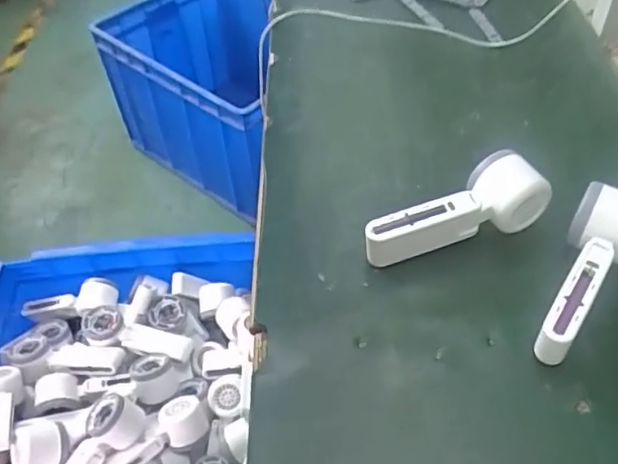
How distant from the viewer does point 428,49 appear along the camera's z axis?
0.727 m

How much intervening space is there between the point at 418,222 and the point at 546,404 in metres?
0.172

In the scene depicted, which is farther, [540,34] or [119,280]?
[119,280]

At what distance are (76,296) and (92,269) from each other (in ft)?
0.172

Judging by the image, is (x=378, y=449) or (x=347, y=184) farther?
(x=347, y=184)

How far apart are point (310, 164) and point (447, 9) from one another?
38.4cm

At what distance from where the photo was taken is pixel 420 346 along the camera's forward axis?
466mm

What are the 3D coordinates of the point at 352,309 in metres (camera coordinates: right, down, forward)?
(0.036, 0.063, 0.492)

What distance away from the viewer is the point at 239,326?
0.934m

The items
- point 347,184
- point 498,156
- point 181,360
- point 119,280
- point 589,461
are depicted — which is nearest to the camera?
point 589,461

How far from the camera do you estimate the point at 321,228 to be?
53.6 centimetres

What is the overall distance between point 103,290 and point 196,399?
0.936 ft

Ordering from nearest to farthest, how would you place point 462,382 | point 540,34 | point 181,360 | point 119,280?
point 462,382 < point 540,34 < point 181,360 < point 119,280

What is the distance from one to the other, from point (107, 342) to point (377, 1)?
640mm

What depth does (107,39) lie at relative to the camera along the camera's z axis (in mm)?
1535

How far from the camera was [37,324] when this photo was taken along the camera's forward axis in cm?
104.6

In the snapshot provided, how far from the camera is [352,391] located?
0.439 meters

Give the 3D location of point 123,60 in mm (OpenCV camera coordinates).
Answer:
(-445, -412, 1502)

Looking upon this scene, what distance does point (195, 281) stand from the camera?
102.4cm

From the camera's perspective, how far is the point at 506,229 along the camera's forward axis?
52.7cm

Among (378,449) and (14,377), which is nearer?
(378,449)

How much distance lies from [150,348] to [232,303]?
140 mm

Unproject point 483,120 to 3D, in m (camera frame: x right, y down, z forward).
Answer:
(0.192, -0.123, 0.650)
